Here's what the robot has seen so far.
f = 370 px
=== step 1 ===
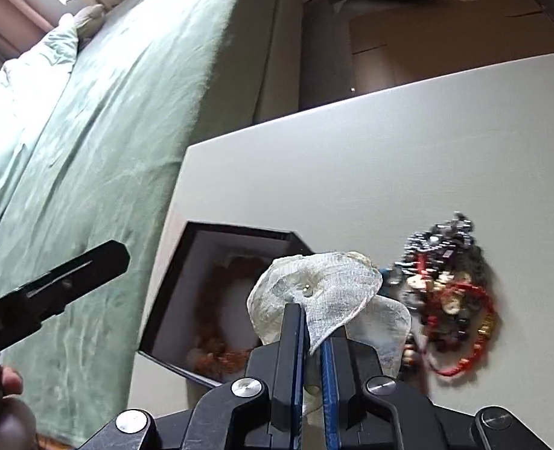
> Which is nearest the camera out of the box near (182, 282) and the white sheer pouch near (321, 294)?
I'd say the white sheer pouch.
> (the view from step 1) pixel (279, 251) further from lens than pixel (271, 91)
Nope.
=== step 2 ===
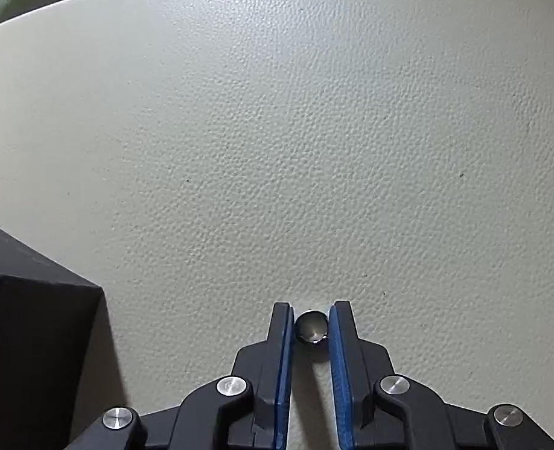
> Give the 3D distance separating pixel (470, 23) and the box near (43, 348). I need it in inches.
Straight line: 8.9 inches.
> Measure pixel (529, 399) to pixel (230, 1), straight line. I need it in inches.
Around 8.7 inches, point to point.
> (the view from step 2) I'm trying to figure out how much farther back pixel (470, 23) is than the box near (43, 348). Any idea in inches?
It's 1.1 inches deeper.
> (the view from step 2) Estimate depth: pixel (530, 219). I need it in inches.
Maybe 4.6 inches.
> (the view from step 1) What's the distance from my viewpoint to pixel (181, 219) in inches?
The depth is 15.6 inches.
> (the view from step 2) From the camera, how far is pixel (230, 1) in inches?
Pixel (230, 1) sits about 6.4 inches away.
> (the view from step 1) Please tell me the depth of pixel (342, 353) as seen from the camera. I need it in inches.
That's 3.7 inches.
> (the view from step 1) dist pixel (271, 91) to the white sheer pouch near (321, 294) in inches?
Close to 29.8 inches.
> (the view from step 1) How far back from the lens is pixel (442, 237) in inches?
It's about 9.0 inches away.
